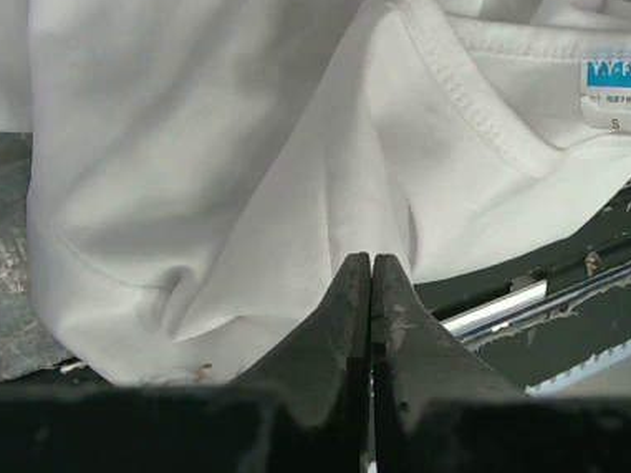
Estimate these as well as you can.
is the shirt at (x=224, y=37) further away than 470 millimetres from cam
nope

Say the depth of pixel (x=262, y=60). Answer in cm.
about 21.8 centimetres

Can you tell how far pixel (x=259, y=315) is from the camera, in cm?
about 22.2 centimetres

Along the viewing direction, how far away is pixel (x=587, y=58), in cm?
about 22.7 centimetres

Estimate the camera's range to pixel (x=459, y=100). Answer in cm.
about 21.4 centimetres

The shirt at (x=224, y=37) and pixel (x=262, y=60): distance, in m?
about 0.015 metres

